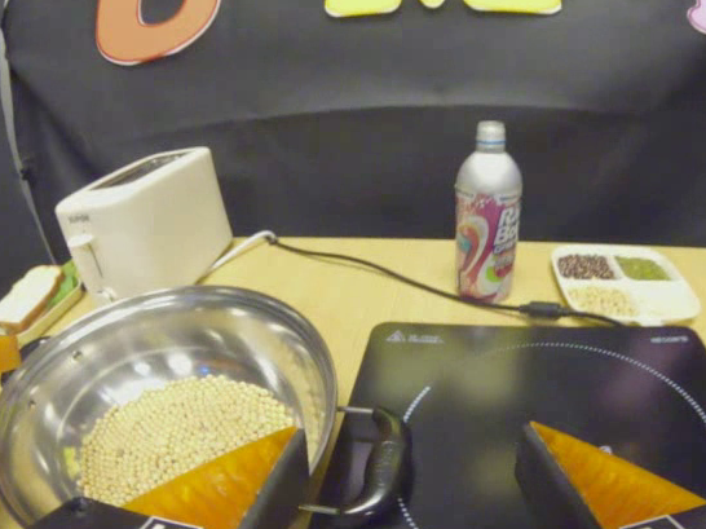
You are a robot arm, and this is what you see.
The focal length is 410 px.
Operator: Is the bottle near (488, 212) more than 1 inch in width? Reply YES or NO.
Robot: YES
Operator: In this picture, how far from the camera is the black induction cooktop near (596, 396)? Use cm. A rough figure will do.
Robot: 25 centimeters
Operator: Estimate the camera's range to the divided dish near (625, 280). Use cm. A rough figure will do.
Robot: 44 centimeters
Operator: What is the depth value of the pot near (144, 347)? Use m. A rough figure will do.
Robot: 0.32 meters
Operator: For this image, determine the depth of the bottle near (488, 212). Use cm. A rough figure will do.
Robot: 39 centimeters
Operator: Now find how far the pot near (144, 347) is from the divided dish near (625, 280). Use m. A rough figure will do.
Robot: 0.52 meters
